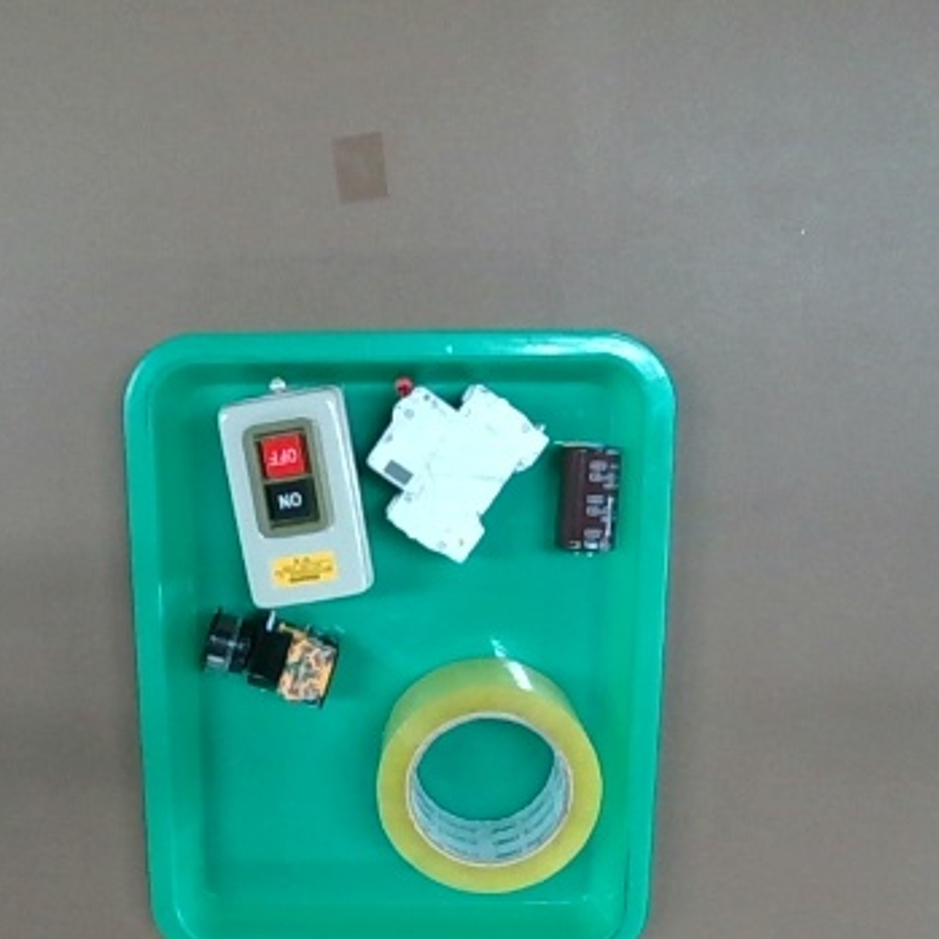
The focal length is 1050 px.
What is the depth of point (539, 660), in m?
0.549
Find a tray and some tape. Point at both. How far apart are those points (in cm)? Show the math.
Tray: at (275, 870), depth ~ 58.1 cm
Tape: at (485, 856), depth ~ 53.1 cm
Difference in the image plane ~ 11.2 cm
Depth difference = 58.1 - 53.1 = 5.0 cm
Straight-line distance = sqrt(difference in the image plane**2 + depth difference**2) = sqrt(11.2**2 + 5.0**2) = 12.3 cm
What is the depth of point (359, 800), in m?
0.570
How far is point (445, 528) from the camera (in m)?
0.501
